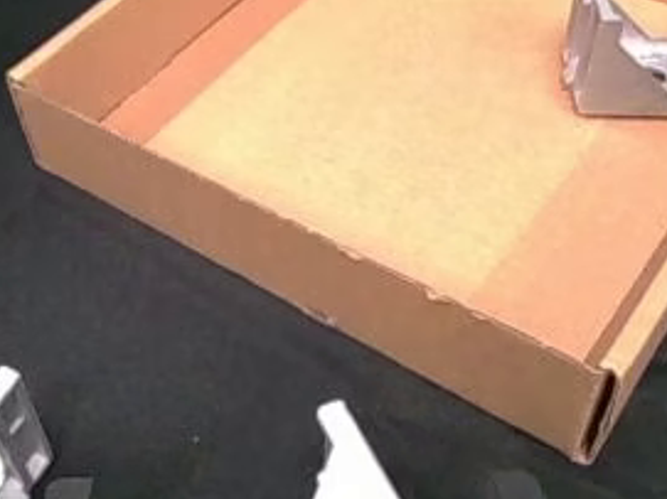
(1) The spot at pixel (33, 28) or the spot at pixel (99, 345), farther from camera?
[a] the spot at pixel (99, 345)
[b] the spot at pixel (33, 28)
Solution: [b]
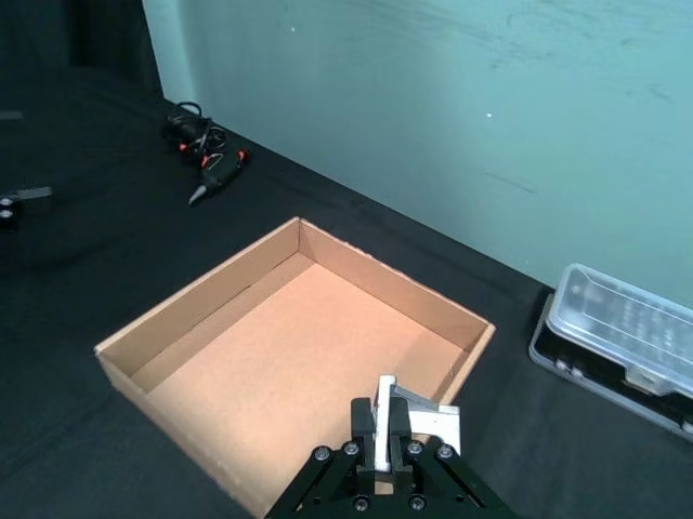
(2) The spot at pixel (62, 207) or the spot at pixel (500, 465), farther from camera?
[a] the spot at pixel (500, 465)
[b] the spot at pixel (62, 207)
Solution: [b]
